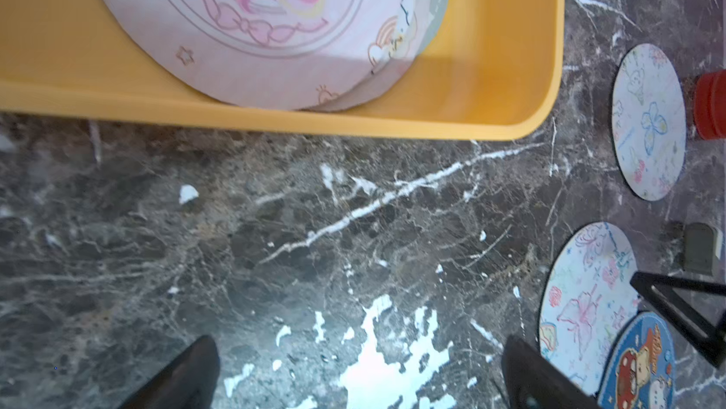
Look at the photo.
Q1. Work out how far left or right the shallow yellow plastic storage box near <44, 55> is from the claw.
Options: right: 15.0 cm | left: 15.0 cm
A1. left: 15.0 cm

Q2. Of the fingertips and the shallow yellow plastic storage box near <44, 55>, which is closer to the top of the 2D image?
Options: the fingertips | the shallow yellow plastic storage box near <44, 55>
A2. the shallow yellow plastic storage box near <44, 55>

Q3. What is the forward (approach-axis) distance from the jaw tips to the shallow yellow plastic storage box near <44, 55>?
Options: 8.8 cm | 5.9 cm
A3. 8.8 cm

